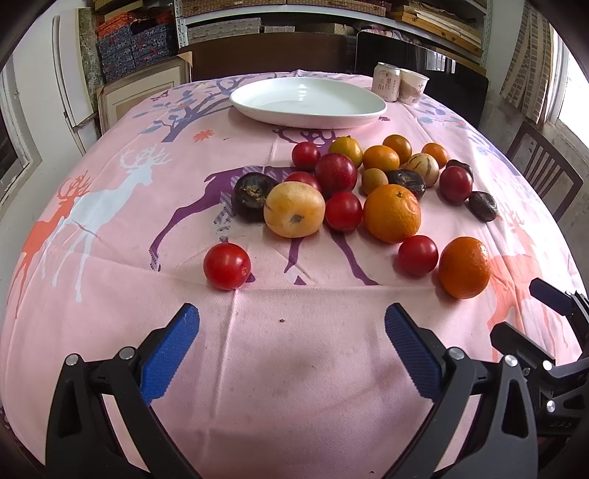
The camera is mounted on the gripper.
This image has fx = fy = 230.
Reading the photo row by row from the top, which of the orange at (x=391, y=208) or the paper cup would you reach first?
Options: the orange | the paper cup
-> the paper cup
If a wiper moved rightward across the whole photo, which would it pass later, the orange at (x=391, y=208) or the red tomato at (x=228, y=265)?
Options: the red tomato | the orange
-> the orange
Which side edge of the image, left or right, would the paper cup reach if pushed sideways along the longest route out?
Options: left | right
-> left
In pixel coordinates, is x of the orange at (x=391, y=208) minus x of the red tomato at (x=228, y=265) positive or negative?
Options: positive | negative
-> positive
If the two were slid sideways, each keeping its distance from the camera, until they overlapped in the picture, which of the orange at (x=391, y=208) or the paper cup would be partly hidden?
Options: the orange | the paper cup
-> the paper cup
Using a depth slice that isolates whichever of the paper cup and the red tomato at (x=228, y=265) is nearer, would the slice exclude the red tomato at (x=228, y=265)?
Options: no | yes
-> no
